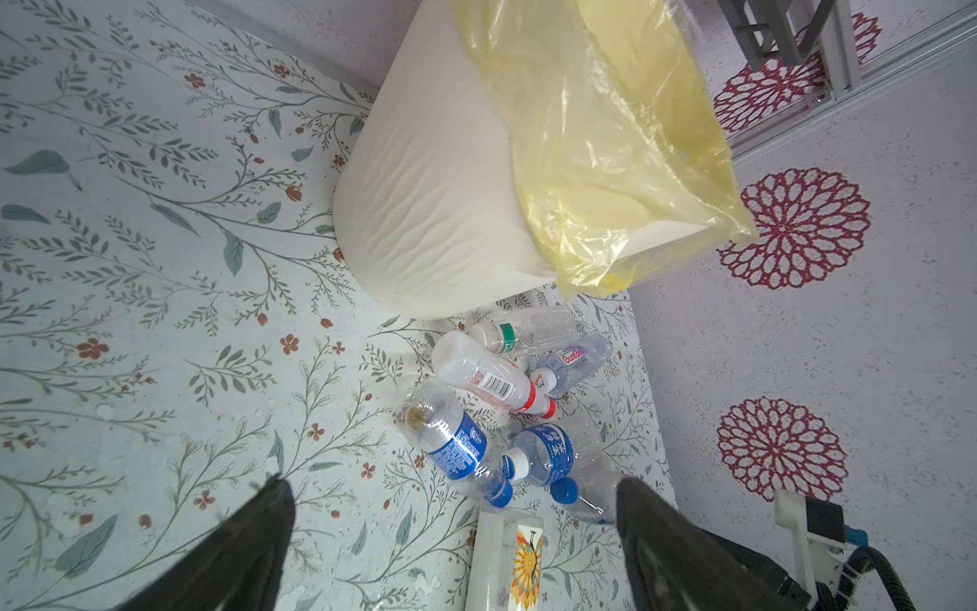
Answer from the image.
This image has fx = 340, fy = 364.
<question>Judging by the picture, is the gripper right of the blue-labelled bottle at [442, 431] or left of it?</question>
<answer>Right</answer>
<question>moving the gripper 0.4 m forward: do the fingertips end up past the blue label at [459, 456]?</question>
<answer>Yes</answer>
